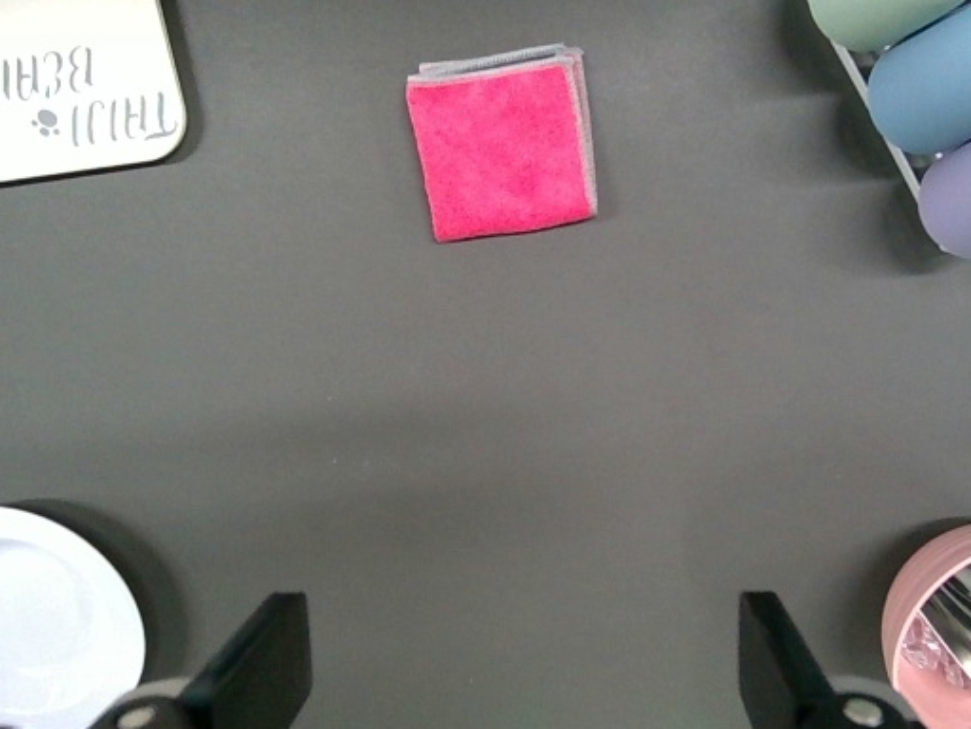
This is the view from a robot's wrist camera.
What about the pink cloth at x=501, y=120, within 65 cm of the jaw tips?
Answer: Yes
